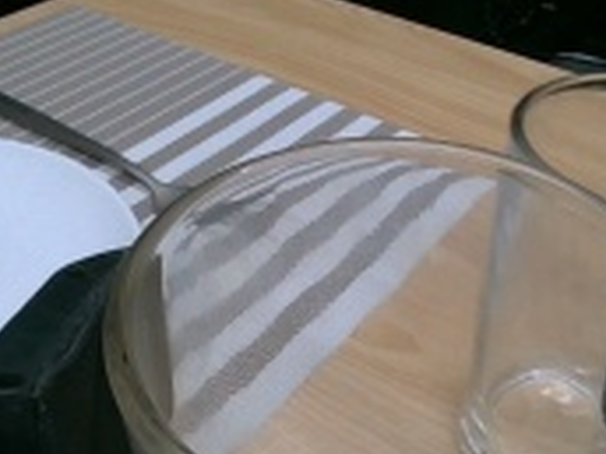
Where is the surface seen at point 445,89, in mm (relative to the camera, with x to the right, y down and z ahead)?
(77, -73, 413)

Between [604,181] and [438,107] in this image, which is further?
[438,107]

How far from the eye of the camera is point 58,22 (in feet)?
1.56

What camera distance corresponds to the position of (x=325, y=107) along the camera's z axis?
396 millimetres

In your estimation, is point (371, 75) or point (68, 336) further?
point (371, 75)

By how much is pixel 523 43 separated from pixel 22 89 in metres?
1.47

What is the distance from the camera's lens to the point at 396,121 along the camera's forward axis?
38.6 centimetres

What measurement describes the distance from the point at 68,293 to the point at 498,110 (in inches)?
13.42

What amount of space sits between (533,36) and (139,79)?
57.90 inches

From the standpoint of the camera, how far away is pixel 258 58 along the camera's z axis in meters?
0.44

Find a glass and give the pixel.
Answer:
(406, 438)

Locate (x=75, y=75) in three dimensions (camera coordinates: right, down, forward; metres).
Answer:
(-0.122, -0.081, 0.420)

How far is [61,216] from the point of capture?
0.30 meters

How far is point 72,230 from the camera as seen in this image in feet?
0.97

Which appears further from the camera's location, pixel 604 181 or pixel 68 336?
pixel 604 181

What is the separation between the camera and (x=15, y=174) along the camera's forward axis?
1.049ft

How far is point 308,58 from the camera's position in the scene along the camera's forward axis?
0.44m

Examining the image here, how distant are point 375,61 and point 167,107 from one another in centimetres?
12.2
